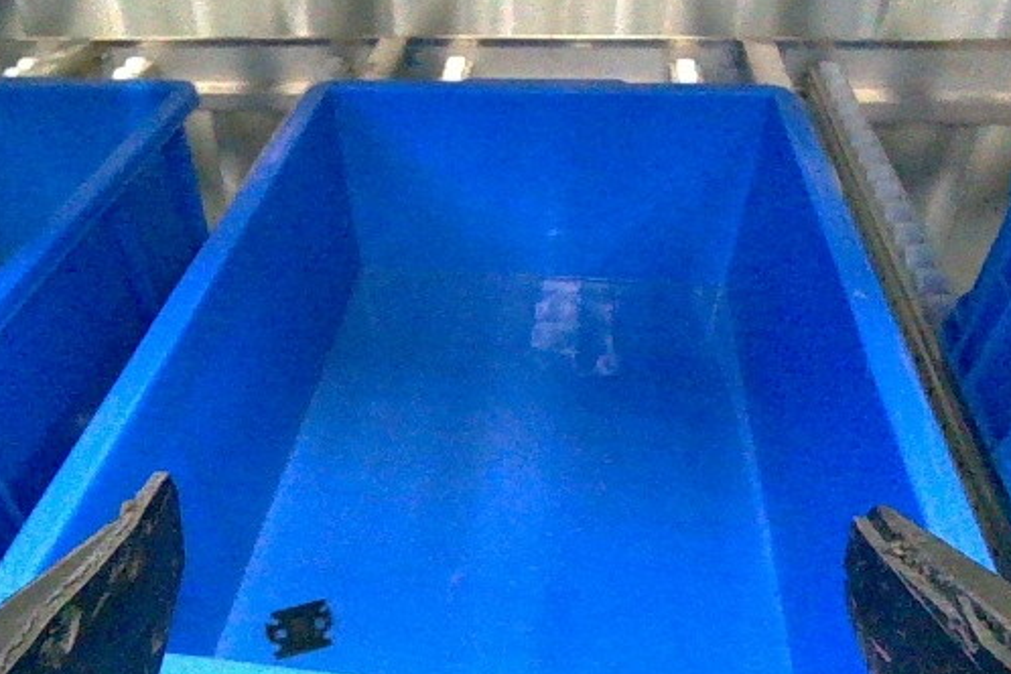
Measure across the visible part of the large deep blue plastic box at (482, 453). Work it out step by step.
Actual size ~ 36.3 cm
Endpoints: (74, 453), (947, 453)
Apparent size = 947 - 74 = 873 px
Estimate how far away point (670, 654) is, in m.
0.44
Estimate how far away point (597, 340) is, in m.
0.65
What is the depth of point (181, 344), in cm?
41.0
